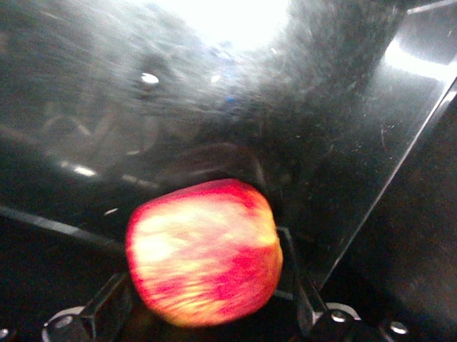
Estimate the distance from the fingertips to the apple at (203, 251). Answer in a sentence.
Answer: It's 5.3 centimeters.
